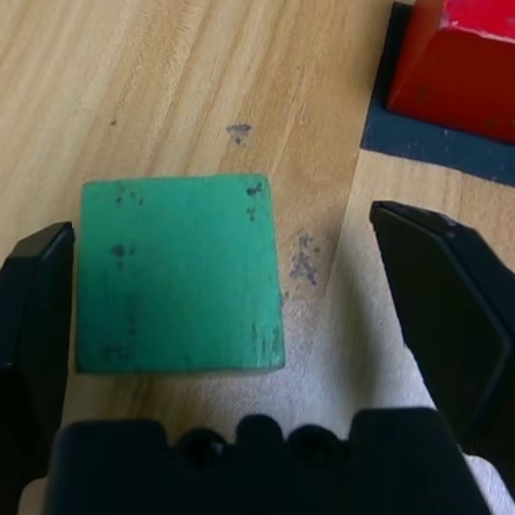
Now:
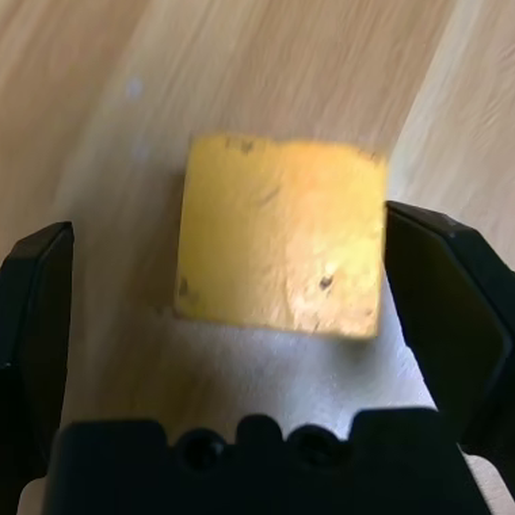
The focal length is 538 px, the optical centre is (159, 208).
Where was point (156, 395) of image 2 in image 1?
out of view
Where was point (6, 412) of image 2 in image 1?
on the gripper
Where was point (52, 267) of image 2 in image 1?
on the gripper
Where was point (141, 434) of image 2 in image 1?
on the gripper
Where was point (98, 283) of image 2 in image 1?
out of view
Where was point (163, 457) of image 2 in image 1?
on the gripper
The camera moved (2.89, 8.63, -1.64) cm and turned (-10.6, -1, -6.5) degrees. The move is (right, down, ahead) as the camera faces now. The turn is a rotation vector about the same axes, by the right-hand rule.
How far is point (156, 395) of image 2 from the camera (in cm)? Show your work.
In image 1: out of view, so can't triangulate
Estimated depth ≈ 13.9 cm
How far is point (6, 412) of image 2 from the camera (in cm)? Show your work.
In image 1: it moves with the camera, so can't triangulate
Estimated depth ≈ 8.1 cm
